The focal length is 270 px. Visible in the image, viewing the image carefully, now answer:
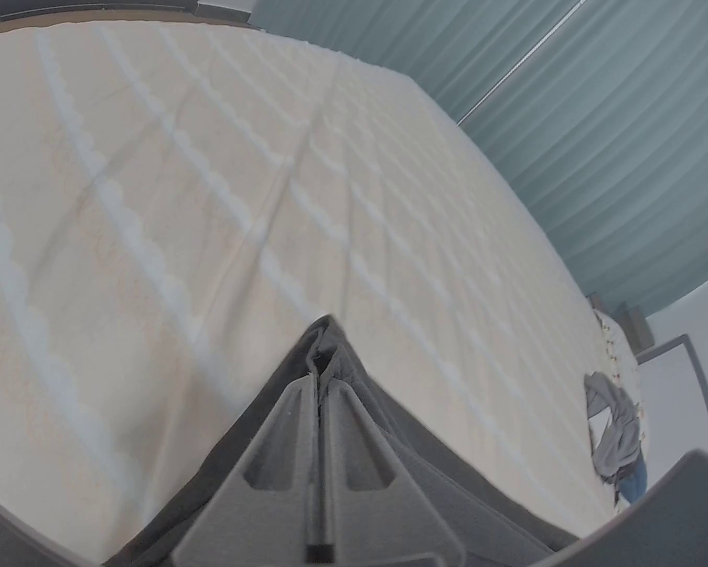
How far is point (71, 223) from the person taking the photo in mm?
105

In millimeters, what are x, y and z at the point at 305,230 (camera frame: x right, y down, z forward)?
(-40, -44, 222)

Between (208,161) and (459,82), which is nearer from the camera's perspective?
(208,161)

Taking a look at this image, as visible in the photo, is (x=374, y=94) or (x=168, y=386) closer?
(x=168, y=386)

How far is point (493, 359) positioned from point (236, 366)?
29.9 centimetres

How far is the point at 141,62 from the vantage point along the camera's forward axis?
17.2 centimetres

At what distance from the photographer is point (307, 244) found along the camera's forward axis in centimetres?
21.7

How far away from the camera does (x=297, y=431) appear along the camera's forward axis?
2.78 inches

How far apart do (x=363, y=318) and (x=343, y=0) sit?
1.86 metres

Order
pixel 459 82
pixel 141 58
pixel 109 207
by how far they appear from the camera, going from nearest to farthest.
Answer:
pixel 109 207
pixel 141 58
pixel 459 82

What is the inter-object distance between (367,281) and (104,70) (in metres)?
0.33

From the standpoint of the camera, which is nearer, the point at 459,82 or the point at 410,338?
the point at 410,338

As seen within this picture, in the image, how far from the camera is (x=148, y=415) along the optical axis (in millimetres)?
106

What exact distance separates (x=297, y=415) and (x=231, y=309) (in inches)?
3.97

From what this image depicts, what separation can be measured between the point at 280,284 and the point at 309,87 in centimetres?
35.4

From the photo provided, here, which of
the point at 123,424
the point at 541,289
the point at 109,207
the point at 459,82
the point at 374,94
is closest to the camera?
the point at 123,424

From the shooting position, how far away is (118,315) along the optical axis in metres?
0.11

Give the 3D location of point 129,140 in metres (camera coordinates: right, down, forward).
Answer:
(-0.171, -0.106, 0.145)

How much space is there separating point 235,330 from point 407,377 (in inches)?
5.69

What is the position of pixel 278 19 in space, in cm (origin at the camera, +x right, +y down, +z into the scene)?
(-46.6, -179.4, 127.8)

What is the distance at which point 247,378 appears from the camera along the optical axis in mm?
147

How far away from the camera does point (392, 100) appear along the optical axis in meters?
0.60

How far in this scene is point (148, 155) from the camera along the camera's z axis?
153 millimetres
